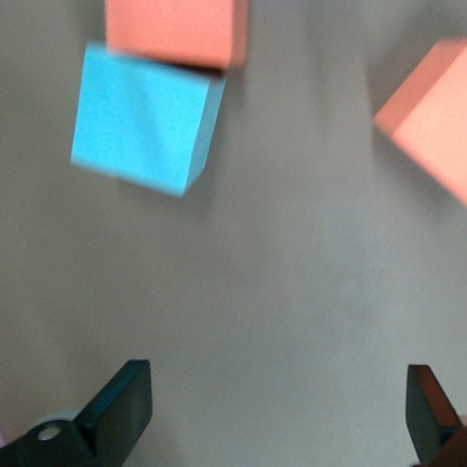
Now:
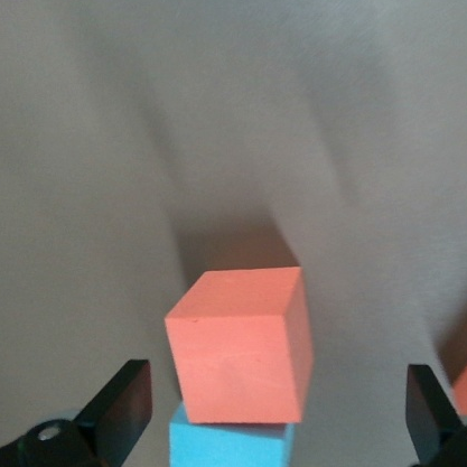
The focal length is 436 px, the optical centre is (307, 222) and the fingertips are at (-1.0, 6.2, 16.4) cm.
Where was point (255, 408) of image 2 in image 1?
[184, 38]
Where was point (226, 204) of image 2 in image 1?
out of view
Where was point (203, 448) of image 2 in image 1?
[119, 86]
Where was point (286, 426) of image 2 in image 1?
[216, 73]
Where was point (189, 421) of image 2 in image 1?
[108, 50]
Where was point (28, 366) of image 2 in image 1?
out of view
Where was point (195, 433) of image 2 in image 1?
[113, 67]
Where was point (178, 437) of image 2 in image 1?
[92, 68]
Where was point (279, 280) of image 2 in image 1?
out of view
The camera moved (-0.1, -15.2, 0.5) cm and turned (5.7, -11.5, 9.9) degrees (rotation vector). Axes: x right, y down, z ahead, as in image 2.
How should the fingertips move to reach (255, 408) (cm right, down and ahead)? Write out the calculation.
Match in image 1: (184, 38)
Lens distortion: small
With the camera's turn undone = (184, 38) rotated by (-5.7, 11.5, -9.9) degrees = (253, 108)
Parallax in y = 108 - 408 = -300 px
Pixels from centre = 108 - 222 = -114 px
Depth = (focal length * move down - pixels from centre * move ahead) / parallax = (436 * (-15.2) - (-114) * 0.5) / (-300) = (-6627.2 - (-57)) / (-300) = -6570.2 / (-300) = 21.9 cm
Right of the camera = (x - centre x) * depth / focal length = (255 - 307) * 21.9 / 436 = -2.6 cm
Down from the camera = (y - centre y) * depth / focal length = (408 - 222) * 21.9 / 436 = 9.3 cm
From the fingertips = (right, down, depth) - fingertips = (-2.6, 9.3, 21.9) - (-1.0, 6.2, 16.4) = (-1.6, 3.1, 5.5) cm
Between the fingers? no
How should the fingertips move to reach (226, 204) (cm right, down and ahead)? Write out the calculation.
Match in image 1: out of view, so can't triangulate
Estimated depth: about 25.2 cm
Right of the camera = (x - centre x) * depth / focal length = (226 - 307) * 25.2 / 436 = -4.7 cm
Down from the camera = (y - centre y) * depth / focal length = (204 - 222) * 25.2 / 436 = -1.0 cm
From the fingertips = (right, down, depth) - fingertips = (-4.7, -1.0, 25.2) - (-1.0, 6.2, 16.4) = (-3.7, -7.2, 8.8) cm
Between the fingers? no
